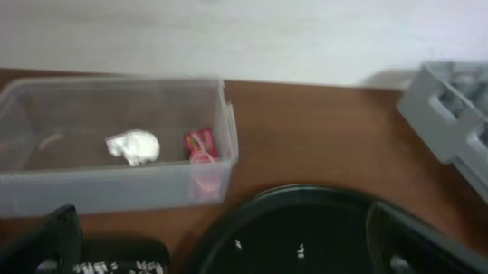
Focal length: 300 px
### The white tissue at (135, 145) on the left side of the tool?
Yes

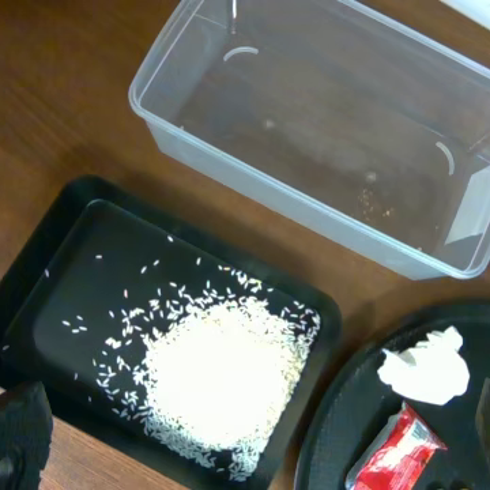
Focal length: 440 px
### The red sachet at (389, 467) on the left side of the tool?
No

